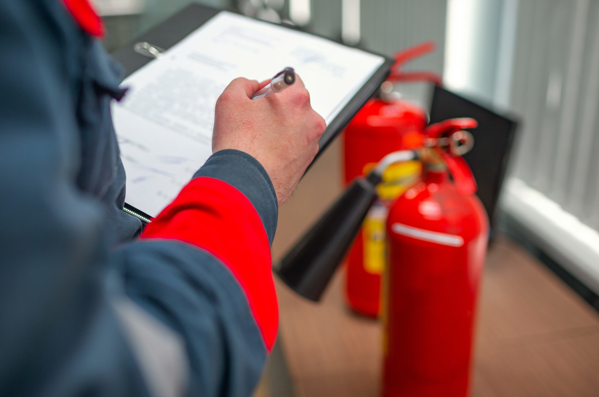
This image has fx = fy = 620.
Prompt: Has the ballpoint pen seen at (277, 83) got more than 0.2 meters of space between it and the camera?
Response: Yep

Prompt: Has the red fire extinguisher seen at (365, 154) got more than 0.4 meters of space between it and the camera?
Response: Yep

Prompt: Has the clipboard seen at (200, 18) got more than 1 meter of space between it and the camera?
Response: Nope

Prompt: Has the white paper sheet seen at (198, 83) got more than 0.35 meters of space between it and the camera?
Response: Yep

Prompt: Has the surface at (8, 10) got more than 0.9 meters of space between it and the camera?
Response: Nope

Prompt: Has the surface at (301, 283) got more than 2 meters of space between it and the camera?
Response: Nope

